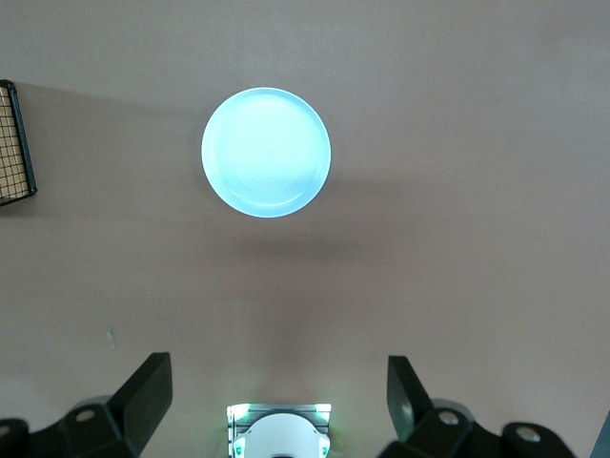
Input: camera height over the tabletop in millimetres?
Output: 559
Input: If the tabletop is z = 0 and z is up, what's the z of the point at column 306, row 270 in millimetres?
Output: 0
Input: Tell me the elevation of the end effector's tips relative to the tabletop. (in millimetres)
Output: 421
